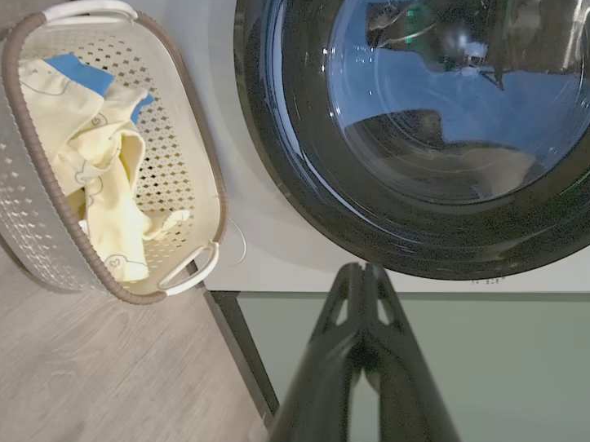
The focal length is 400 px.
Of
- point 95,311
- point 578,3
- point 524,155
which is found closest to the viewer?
point 578,3

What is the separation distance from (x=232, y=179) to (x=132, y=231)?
0.533ft

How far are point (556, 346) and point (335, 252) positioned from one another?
0.351 metres

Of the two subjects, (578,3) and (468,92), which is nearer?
(578,3)

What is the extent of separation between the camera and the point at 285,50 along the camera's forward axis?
1.485 feet

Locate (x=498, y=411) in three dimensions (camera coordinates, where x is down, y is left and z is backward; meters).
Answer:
(0.328, -0.344, -0.635)

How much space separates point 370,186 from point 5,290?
1.379ft

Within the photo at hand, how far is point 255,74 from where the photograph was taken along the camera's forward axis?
1.511 ft

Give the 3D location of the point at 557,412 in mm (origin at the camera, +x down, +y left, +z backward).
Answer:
(314, -423, -585)

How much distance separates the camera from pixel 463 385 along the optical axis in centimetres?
63.2

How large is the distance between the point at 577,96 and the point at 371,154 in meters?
0.243

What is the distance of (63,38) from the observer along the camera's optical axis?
1.384 ft

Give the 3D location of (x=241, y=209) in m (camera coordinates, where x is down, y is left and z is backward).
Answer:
(-0.017, 0.077, -0.609)

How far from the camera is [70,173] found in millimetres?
419

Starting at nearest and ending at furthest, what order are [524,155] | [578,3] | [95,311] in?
[578,3]
[524,155]
[95,311]

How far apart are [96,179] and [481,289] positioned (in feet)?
1.610

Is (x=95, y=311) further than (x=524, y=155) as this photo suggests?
Yes

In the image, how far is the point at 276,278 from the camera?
65.8 centimetres

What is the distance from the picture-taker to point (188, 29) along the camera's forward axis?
1.648 feet

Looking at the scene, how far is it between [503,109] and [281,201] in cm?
31.3

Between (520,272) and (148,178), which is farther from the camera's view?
(148,178)

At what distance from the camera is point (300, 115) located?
0.479 m

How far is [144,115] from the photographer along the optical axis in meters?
0.544
